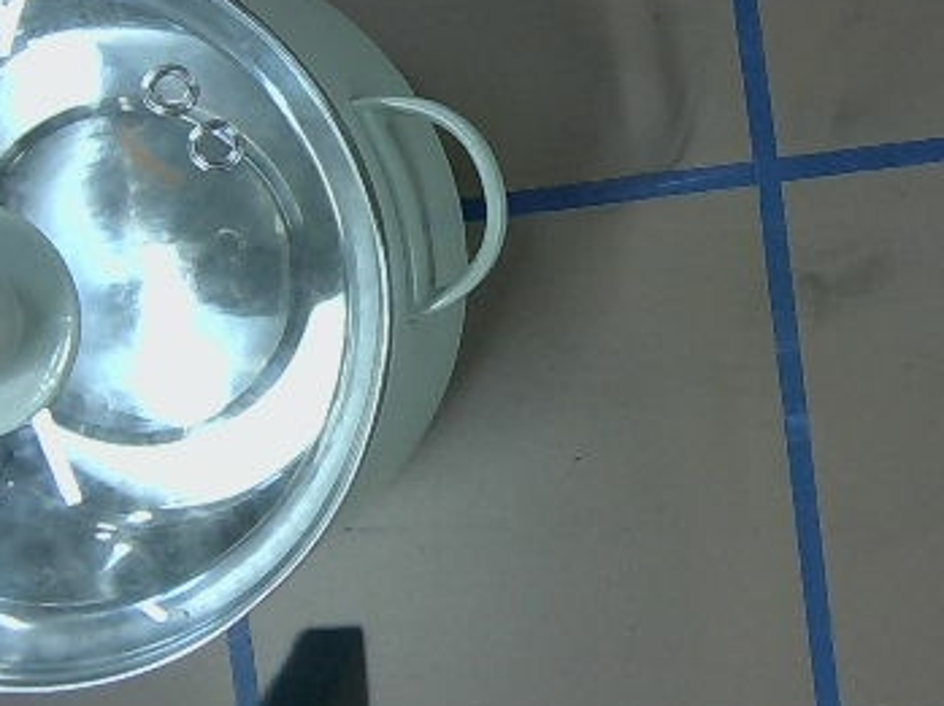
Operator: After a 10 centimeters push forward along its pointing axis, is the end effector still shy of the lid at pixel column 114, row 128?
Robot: yep
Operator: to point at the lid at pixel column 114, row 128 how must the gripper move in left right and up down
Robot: 19.5 centimeters to the left and 5.1 centimeters up in the gripper's own frame.
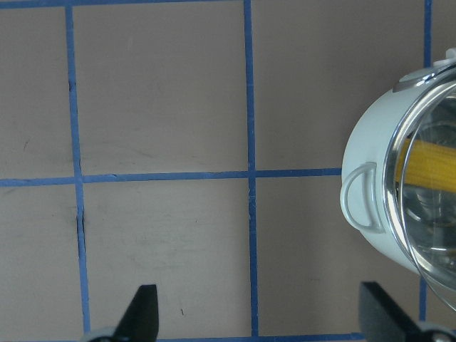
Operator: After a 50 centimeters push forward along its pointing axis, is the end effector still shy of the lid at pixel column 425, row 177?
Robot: nope
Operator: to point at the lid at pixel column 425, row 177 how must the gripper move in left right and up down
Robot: 20.7 centimeters to the right and 2.9 centimeters up in the gripper's own frame.
